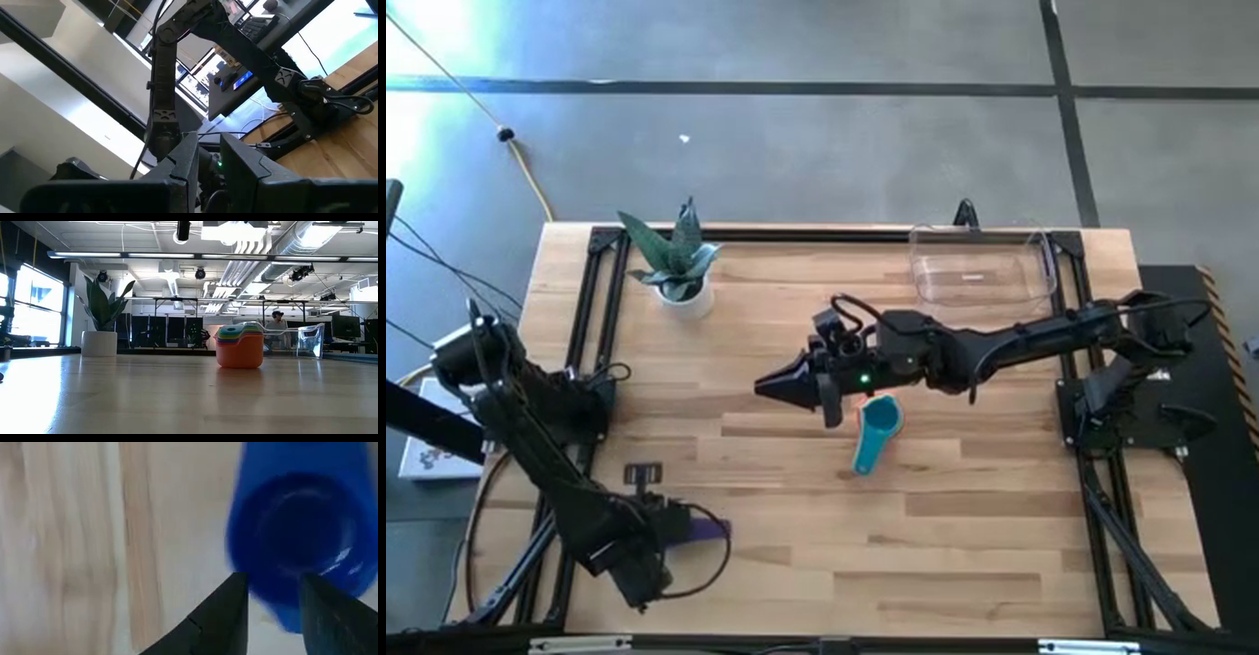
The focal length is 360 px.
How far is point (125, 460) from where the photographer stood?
0.15m

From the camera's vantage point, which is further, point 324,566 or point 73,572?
point 73,572

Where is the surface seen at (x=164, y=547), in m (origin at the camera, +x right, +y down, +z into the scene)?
(-0.010, -0.001, 0.160)

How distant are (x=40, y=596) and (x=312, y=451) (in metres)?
0.14

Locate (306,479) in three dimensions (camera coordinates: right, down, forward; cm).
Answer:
(3.9, -2.3, 11.5)

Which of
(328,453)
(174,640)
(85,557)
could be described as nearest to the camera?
(174,640)

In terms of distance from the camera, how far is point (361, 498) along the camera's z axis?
0.11m

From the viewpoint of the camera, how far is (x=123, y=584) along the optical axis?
0.17 meters

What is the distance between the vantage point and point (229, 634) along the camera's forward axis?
6.7 cm

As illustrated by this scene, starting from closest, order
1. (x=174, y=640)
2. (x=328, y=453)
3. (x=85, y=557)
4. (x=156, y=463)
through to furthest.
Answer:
(x=174, y=640) < (x=328, y=453) < (x=156, y=463) < (x=85, y=557)

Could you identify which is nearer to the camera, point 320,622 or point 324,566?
point 320,622

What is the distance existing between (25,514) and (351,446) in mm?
143

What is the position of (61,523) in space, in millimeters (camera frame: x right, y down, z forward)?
(-56, -12, 171)

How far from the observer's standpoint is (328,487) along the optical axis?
0.375 ft

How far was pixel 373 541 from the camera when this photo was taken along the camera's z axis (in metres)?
0.11

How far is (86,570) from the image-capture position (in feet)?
0.58

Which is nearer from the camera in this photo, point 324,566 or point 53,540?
point 324,566

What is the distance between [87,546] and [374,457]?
12.7cm

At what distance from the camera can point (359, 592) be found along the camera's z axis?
0.399 ft

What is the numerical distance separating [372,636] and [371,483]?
0.211 feet

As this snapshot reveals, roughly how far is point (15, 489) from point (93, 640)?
0.08 meters

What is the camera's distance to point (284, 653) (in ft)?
0.53
